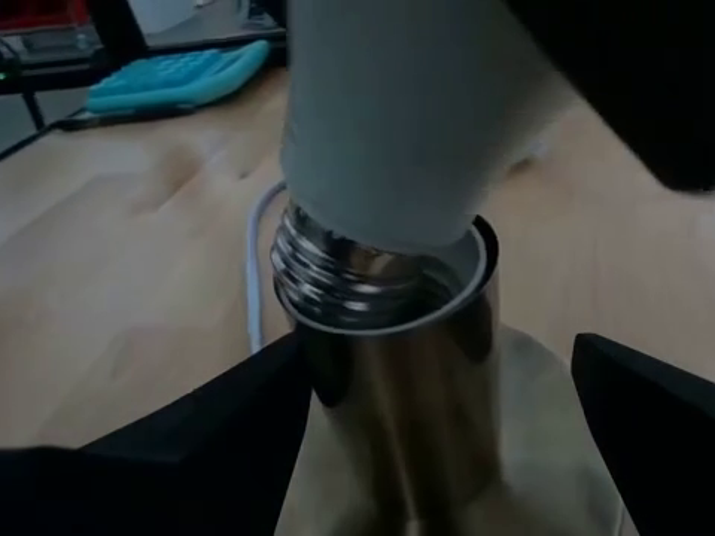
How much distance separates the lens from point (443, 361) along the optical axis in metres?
0.089

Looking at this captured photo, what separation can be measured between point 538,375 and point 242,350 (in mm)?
109

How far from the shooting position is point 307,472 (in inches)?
5.52

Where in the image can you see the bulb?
[408, 121]

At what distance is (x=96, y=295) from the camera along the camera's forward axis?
9.37 inches

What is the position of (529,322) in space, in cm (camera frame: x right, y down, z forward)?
(6.3, 2.0, 17.3)

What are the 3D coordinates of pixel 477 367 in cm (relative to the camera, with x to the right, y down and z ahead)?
(2.5, 2.0, 9.7)

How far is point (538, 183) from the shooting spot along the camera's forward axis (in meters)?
0.248

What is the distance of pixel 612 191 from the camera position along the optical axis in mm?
230

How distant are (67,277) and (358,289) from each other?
0.736 ft

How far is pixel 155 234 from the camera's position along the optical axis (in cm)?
27.6

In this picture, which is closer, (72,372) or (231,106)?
(72,372)

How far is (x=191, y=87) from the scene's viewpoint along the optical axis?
432mm

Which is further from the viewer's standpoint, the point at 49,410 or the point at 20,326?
the point at 20,326

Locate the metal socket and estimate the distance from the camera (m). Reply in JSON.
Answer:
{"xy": [393, 371], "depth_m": 0.088}

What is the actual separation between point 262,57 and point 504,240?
0.364 metres

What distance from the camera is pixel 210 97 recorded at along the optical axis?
0.437 metres

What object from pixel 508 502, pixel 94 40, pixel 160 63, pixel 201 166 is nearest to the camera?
pixel 508 502
